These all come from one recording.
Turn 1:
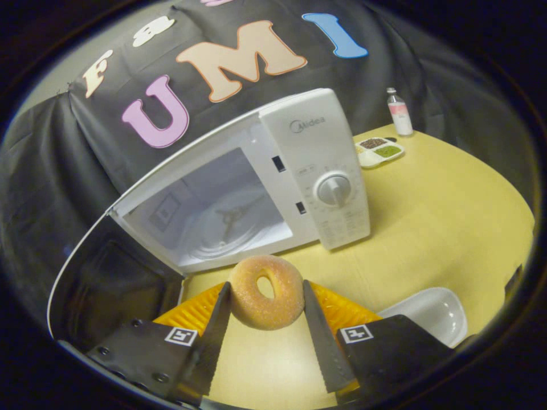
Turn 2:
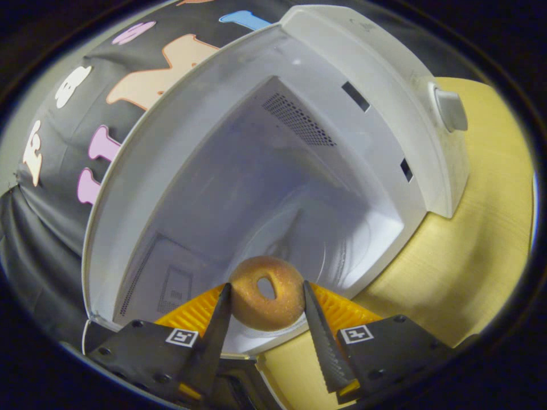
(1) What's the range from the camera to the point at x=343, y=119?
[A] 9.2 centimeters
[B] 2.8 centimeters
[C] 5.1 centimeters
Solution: [A] 9.2 centimeters
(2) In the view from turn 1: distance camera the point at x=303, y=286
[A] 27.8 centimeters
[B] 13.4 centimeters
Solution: [B] 13.4 centimeters
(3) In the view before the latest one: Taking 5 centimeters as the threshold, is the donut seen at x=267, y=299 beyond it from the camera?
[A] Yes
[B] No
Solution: [A] Yes
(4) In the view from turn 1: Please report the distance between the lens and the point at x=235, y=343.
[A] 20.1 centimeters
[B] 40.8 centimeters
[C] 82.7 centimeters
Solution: [A] 20.1 centimeters
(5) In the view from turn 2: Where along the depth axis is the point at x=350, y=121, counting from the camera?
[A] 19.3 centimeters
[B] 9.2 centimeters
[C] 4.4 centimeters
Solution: [B] 9.2 centimeters
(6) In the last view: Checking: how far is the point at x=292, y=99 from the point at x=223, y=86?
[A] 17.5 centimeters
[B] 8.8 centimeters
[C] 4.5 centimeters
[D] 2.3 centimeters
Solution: [C] 4.5 centimeters
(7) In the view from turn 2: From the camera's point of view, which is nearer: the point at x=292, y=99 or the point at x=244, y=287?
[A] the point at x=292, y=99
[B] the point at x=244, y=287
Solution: [A] the point at x=292, y=99
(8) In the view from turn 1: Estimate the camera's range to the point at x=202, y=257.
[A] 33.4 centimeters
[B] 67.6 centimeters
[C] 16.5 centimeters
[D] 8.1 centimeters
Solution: [A] 33.4 centimeters
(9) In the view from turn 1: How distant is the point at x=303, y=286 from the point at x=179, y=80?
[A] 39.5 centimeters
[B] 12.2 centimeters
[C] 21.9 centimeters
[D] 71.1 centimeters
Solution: [D] 71.1 centimeters
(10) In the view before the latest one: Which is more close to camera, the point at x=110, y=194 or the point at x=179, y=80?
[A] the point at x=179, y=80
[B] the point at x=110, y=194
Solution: [A] the point at x=179, y=80
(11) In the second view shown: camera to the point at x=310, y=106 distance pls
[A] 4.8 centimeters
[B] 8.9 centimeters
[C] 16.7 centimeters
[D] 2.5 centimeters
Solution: [B] 8.9 centimeters
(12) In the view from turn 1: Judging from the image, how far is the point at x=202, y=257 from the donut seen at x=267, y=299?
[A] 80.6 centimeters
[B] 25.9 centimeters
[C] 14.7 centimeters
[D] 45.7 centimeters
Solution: [B] 25.9 centimeters
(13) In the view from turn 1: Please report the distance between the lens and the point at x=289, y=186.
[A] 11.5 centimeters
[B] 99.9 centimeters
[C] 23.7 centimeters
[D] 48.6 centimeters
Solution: [C] 23.7 centimeters
